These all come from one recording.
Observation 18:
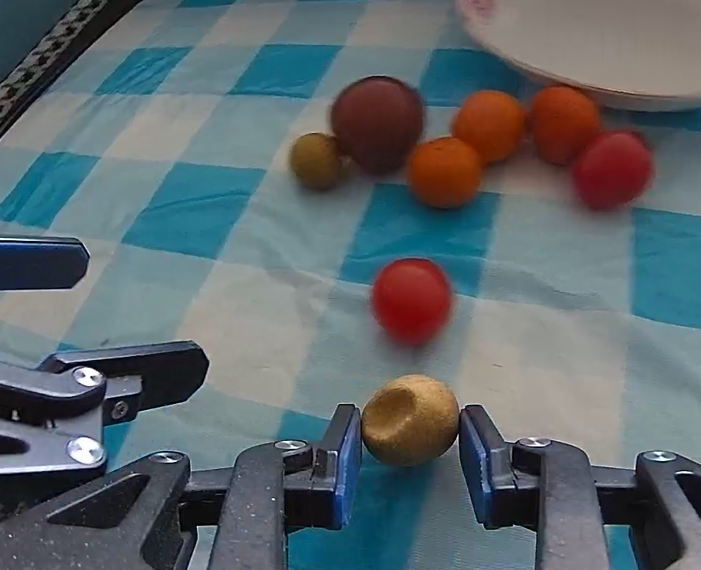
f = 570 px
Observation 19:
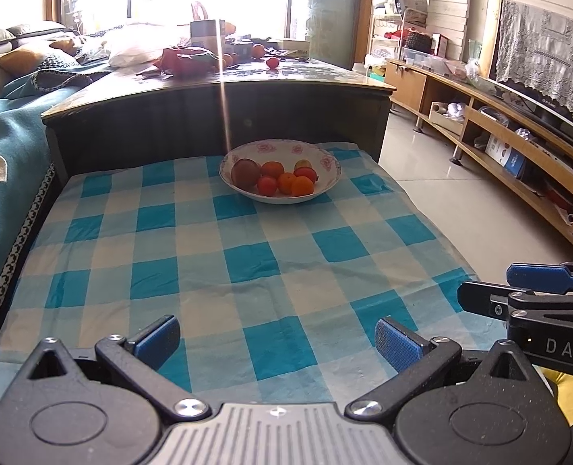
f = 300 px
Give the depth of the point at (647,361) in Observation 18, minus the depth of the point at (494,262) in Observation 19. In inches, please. -23 in
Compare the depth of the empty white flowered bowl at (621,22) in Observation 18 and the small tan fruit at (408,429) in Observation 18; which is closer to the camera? The small tan fruit
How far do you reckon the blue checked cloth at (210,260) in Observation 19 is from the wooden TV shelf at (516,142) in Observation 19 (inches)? 46 in
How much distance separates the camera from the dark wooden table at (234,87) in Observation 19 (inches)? 17 in
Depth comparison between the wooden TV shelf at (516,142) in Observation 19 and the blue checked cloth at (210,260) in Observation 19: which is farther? The wooden TV shelf
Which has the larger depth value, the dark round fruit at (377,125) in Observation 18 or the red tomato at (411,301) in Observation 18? The dark round fruit
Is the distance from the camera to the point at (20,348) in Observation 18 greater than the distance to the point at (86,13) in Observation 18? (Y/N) N
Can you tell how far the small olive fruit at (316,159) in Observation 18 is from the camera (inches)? 9 in
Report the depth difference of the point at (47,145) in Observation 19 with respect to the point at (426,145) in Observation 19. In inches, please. -41 in
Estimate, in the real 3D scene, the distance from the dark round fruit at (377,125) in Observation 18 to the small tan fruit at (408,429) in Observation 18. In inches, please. 5 in
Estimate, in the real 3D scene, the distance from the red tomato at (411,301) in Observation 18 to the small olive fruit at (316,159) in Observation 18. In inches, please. 3 in
